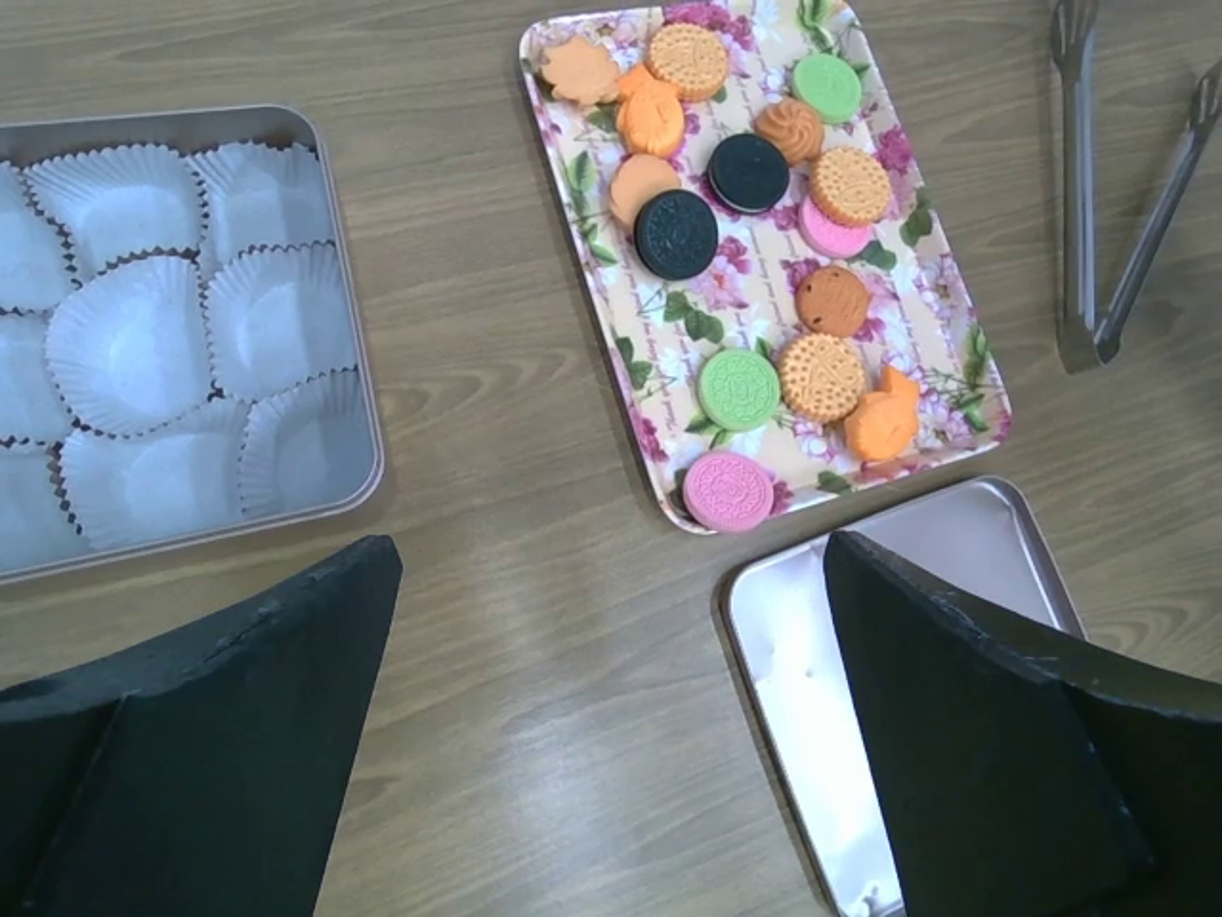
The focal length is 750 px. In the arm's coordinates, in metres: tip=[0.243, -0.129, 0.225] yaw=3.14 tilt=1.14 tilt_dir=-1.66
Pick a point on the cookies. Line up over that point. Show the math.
Cookies: pixel (678, 234)
Going straight down, the gripper lands at: (529, 611)
Gap right in the image ≈ 0.072 m
Gap up in the image ≈ 0.192 m
Image right, in the arm's axes = (cos(yaw), sin(yaw)) = (cos(3.14), sin(3.14)) = (-1.000, 0.002)
Image up, in the arm's axes = (-sin(yaw), cos(yaw)) = (-0.002, -1.000)
Move = gap right × image right + gap up × image up = 0.072 × (-1.000, 0.002) + 0.192 × (-0.002, -1.000) = (-0.072, -0.192) m
New position = tip + move = (0.243, -0.129) + (-0.072, -0.192) = (0.171, -0.321) m
Distance to move = √((-0.072)² + (-0.192)²) = 0.205 m
Already lined up (within 0.02 m)? 0.205 ≥ 0.02, so no
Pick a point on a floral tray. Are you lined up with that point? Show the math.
Floral tray: pixel (936, 287)
Going straight down, the gripper lands at: (529, 611)
Gap right in the image ≈ 0.233 m
Gap up in the image ≈ 0.186 m
Image right, in the arm's axes = (cos(yaw), sin(yaw)) = (cos(3.14), sin(3.14)) = (-1.000, 0.002)
Image up, in the arm's axes = (-sin(yaw), cos(yaw)) = (-0.002, -1.000)
Move = gap right × image right + gap up × image up = 0.233 × (-1.000, 0.002) + 0.186 × (-0.002, -1.000) = (-0.233, -0.186) m
New position = tip + move = (0.243, -0.129) + (-0.233, -0.186) = (0.010, -0.315) m
Distance to move = √((-0.233)² + (-0.186)²) = 0.298 m
Lined up (within 0.02 m)? 0.298 ≥ 0.02, so no
